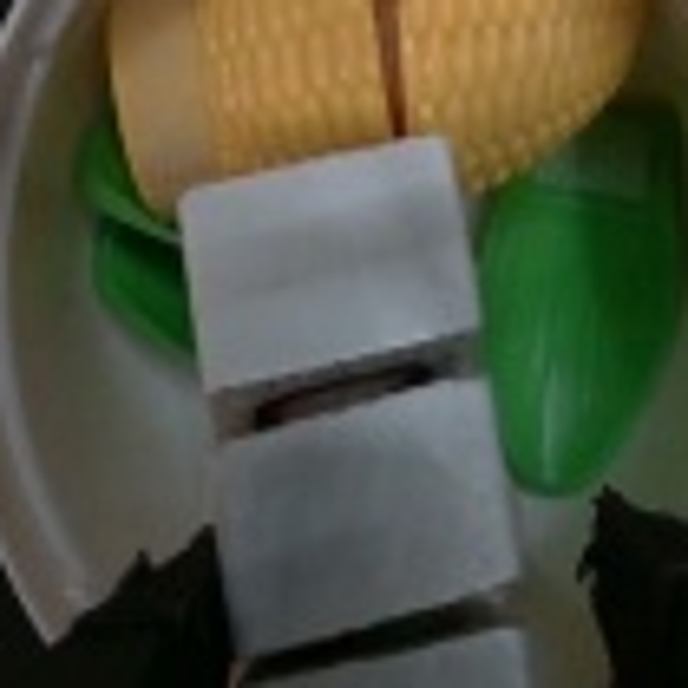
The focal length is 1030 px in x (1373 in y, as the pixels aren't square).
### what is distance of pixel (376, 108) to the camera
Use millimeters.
143 millimeters

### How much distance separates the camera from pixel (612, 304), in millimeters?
181 millimeters

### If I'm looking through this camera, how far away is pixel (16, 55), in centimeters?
13.2 centimeters

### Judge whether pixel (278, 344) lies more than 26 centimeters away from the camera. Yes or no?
No

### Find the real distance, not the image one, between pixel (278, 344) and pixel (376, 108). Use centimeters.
3.1 centimeters

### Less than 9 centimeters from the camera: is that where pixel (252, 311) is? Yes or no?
No

